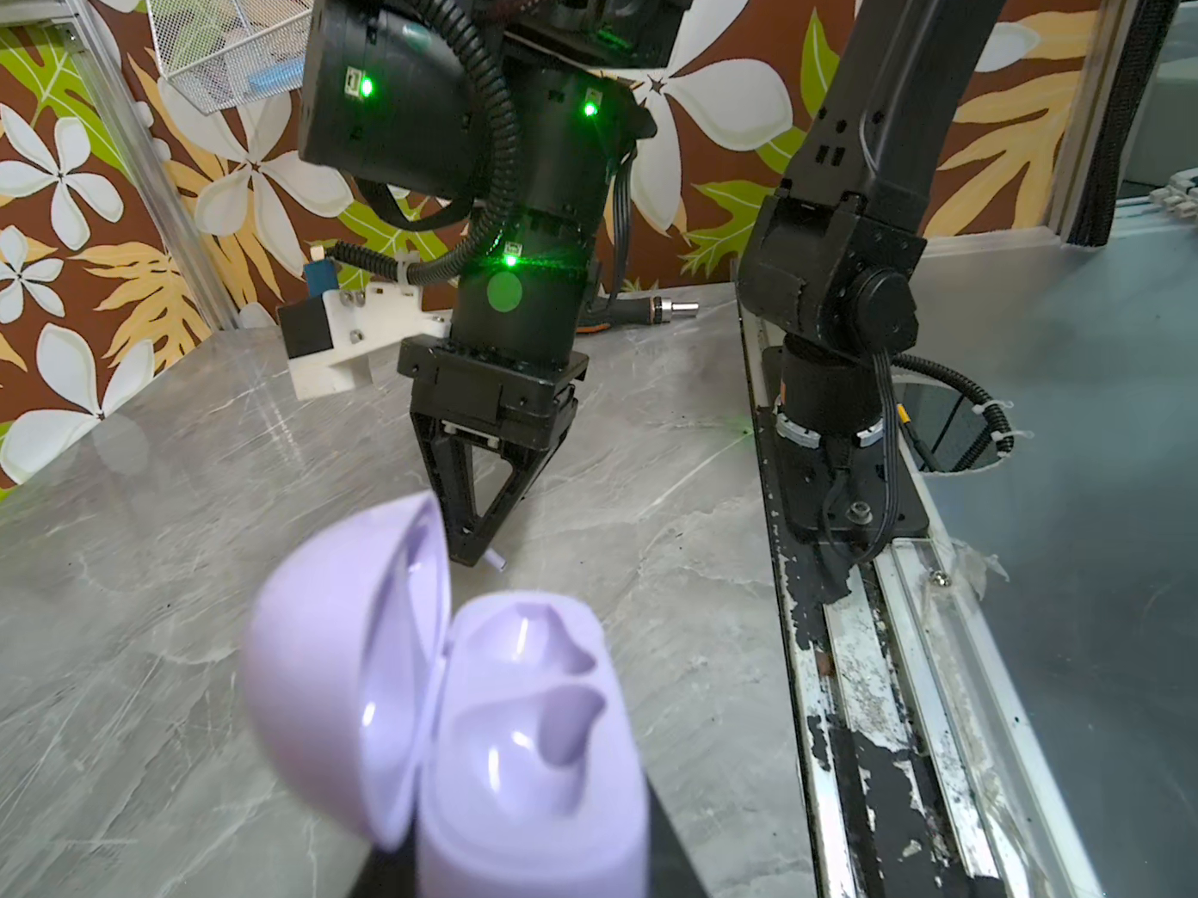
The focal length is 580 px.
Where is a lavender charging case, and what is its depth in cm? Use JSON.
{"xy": [463, 728], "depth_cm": 6.3}
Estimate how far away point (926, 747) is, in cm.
24.8
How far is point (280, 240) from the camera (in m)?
0.802
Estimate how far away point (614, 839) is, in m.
0.049
